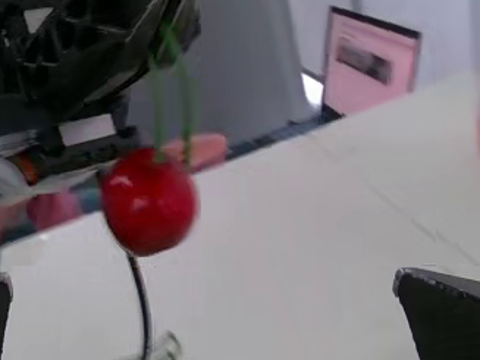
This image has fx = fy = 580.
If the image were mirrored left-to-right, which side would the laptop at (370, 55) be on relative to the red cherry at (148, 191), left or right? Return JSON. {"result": "left"}
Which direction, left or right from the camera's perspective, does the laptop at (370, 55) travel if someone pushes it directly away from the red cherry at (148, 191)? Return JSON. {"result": "right"}
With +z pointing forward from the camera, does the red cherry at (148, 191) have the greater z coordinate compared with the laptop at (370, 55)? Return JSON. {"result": "no"}
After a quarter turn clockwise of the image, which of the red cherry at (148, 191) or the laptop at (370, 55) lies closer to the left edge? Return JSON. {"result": "the red cherry"}
